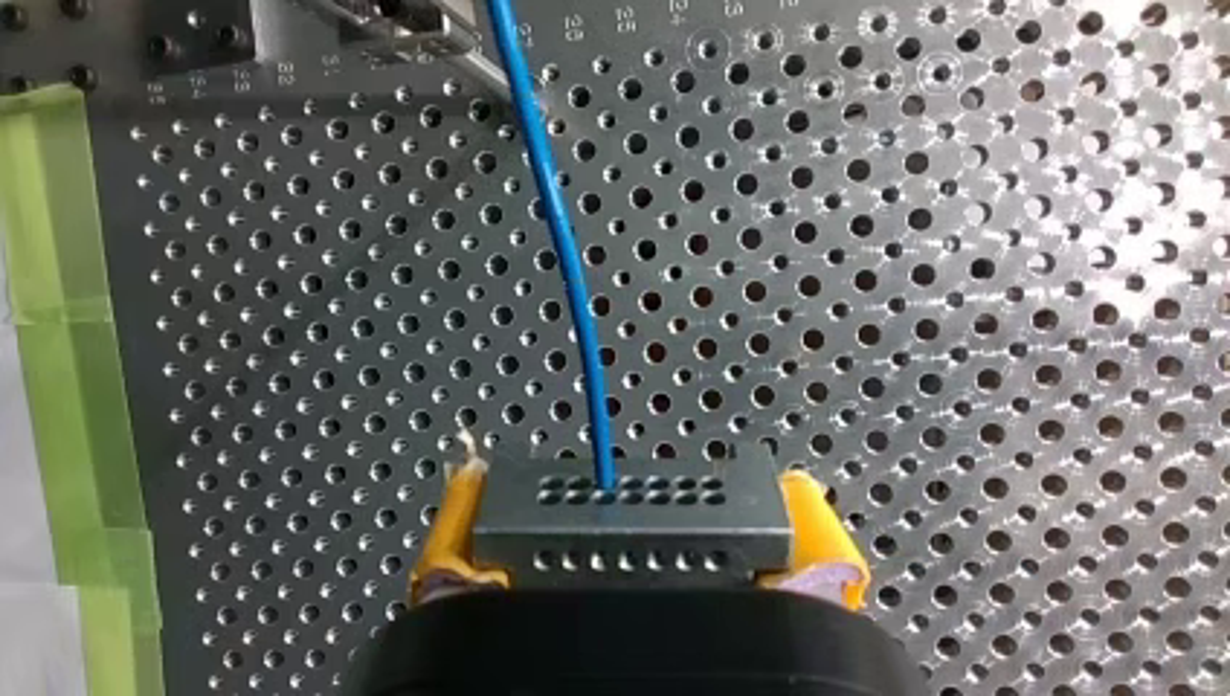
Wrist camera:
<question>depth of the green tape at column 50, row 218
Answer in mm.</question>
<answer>382</answer>
